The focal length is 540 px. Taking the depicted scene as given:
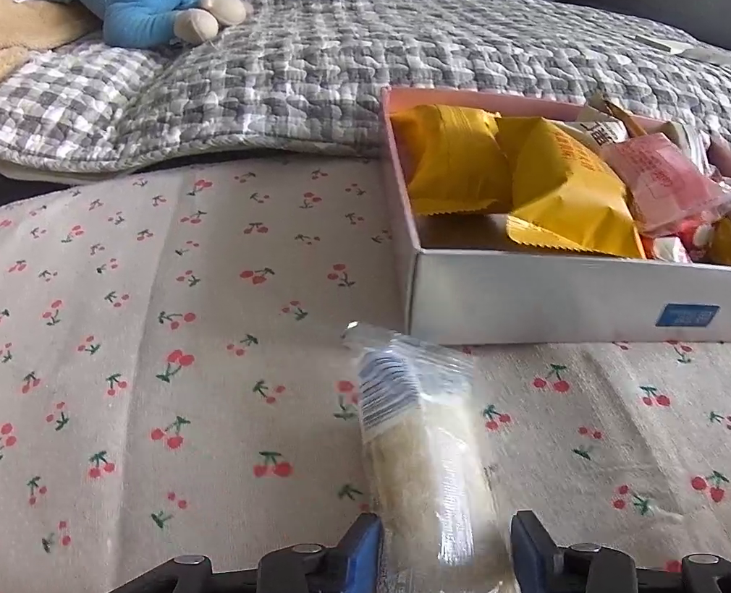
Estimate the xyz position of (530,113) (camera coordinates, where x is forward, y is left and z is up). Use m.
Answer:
(0.344, -0.107, 0.129)

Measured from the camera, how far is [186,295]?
0.828 feet

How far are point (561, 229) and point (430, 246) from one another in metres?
0.088

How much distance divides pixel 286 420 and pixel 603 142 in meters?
0.234

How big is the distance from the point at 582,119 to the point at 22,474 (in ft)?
1.181

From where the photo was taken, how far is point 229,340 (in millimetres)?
229

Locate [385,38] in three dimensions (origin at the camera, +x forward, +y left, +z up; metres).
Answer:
(0.416, -0.009, 0.217)

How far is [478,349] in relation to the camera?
0.727 feet

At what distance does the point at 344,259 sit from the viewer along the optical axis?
274mm

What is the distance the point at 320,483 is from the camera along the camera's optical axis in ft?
0.572

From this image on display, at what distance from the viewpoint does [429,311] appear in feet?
0.672

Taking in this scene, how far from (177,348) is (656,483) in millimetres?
199

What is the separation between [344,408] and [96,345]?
122 millimetres

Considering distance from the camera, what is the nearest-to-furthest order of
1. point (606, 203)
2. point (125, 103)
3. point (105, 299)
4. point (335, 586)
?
point (335, 586) → point (606, 203) → point (105, 299) → point (125, 103)

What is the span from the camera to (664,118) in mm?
372

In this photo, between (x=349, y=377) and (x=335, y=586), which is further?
(x=349, y=377)

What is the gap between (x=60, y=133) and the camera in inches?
14.08

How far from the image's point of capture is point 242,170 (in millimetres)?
353

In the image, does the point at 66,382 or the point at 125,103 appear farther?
the point at 125,103

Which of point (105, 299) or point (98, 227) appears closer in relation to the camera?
point (105, 299)

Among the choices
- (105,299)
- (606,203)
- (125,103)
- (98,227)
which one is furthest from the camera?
(125,103)

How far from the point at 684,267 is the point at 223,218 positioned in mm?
243

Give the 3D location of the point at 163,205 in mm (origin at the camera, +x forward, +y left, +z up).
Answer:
(324, 128, 61)
